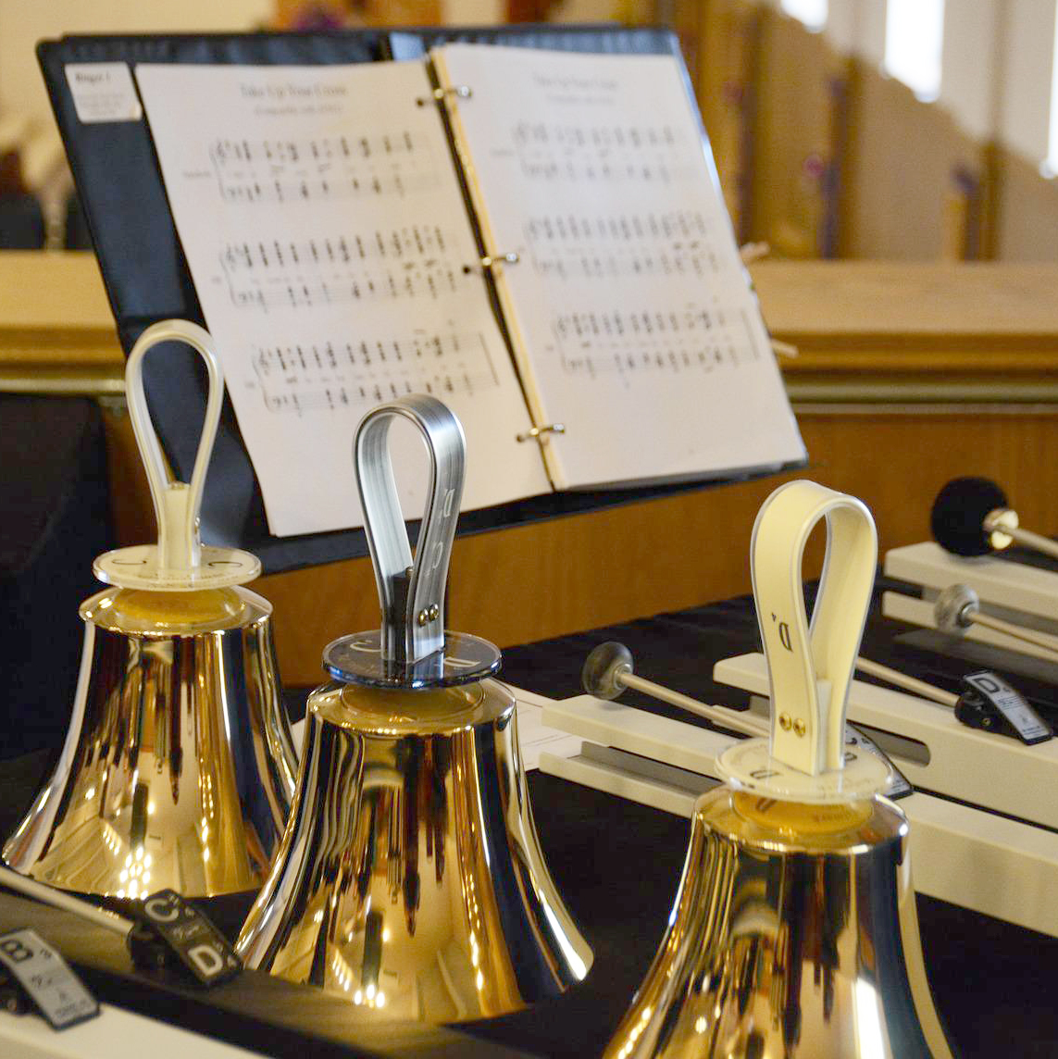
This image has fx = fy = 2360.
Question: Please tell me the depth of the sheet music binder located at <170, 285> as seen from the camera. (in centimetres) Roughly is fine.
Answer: 116 centimetres

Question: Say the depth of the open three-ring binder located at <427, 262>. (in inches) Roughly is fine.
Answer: 49 inches

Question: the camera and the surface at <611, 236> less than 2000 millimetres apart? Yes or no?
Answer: yes

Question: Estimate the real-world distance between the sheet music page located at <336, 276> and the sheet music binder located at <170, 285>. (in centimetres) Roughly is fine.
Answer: 9 centimetres

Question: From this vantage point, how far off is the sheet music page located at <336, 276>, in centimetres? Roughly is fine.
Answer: 121 centimetres

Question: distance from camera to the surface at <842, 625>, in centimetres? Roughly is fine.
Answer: 76 centimetres

